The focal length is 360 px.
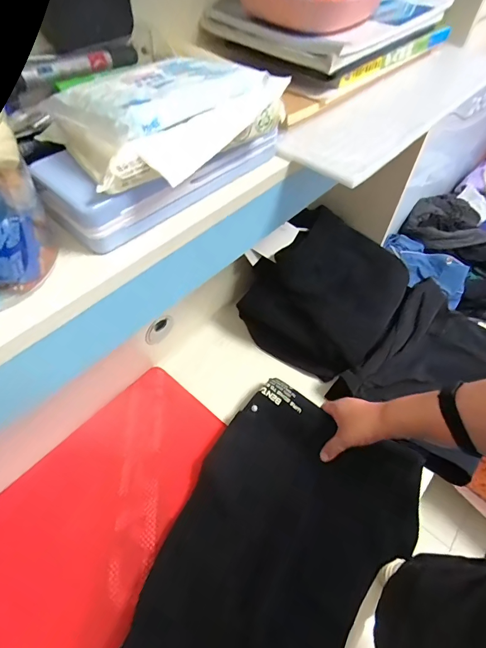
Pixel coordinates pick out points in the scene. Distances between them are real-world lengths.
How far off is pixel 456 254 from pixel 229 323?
75.5 centimetres

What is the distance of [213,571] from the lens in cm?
55.5

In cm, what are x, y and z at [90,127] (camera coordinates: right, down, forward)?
(-9.8, -12.6, 23.3)

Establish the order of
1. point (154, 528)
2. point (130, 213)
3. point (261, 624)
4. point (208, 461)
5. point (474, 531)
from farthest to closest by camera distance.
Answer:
1. point (474, 531)
2. point (208, 461)
3. point (154, 528)
4. point (261, 624)
5. point (130, 213)

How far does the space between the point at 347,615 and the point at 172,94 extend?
2.236 ft

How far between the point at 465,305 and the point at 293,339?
0.657m

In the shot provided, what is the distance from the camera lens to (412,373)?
0.781 meters

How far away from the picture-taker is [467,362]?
78.2cm

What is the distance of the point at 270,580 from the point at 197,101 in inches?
24.97

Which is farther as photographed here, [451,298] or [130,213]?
[451,298]

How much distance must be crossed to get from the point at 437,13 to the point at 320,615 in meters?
0.853

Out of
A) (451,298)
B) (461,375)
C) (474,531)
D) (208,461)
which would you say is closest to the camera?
(208,461)

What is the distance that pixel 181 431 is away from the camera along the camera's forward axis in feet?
2.197

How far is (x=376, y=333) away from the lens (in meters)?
0.777

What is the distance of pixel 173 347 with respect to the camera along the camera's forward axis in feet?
2.527

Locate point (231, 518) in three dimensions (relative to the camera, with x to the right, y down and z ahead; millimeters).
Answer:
(-20, 324, 603)

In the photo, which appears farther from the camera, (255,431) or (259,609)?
(255,431)

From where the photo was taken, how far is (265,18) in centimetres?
40.7

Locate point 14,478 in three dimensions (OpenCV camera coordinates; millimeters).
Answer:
(-400, 269, 634)

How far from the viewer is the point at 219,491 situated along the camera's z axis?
0.621 meters

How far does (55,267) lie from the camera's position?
25.6 centimetres

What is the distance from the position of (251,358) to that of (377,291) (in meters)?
0.309
